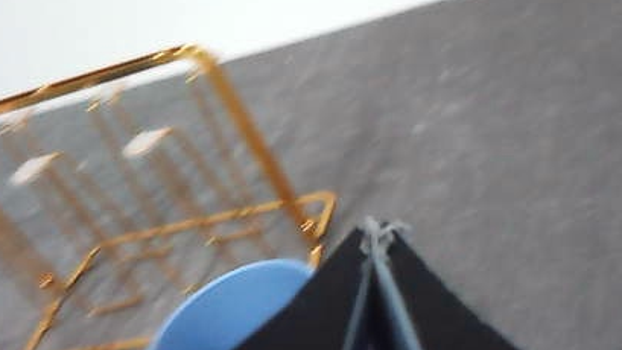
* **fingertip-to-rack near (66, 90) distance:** 13.7 inches
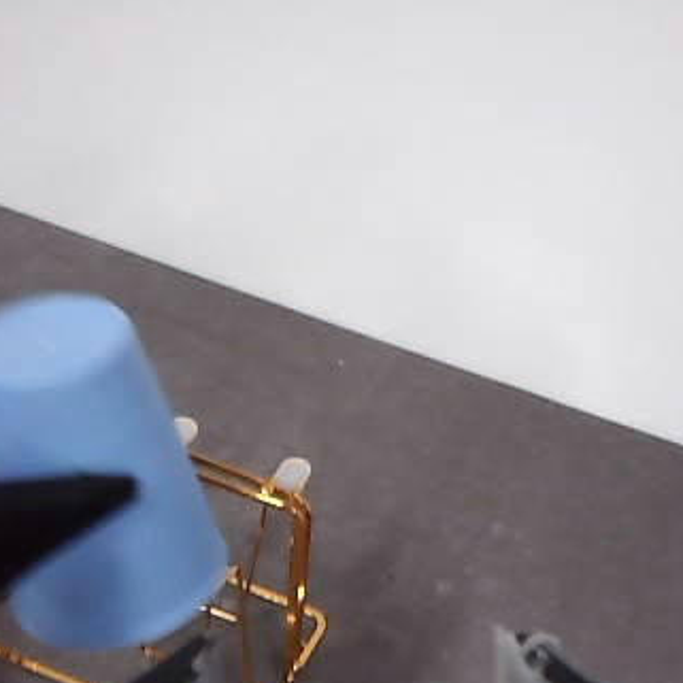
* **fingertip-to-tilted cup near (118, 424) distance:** 8.8 inches
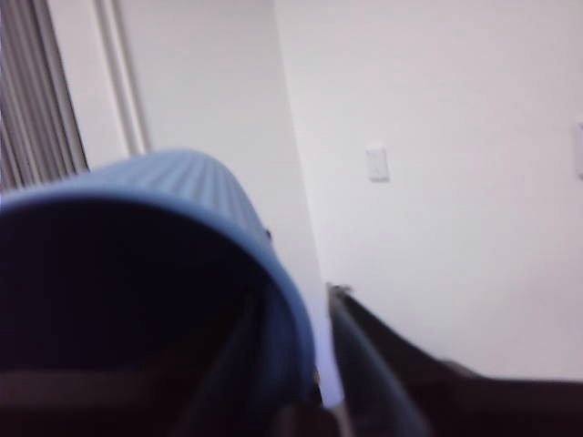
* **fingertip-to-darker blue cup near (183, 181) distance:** 2.0 inches
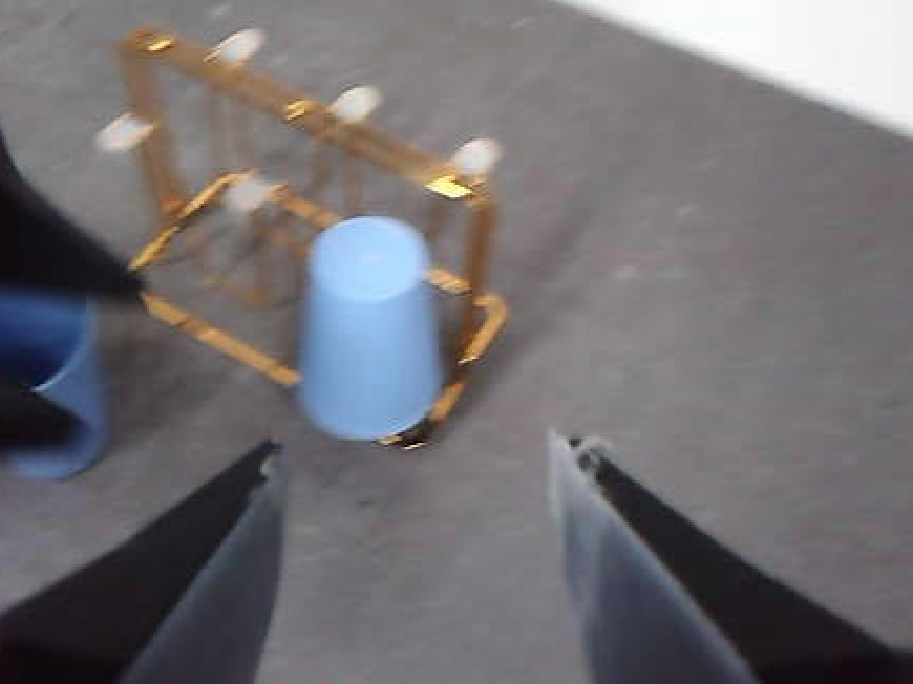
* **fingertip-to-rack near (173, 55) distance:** 17.0 inches
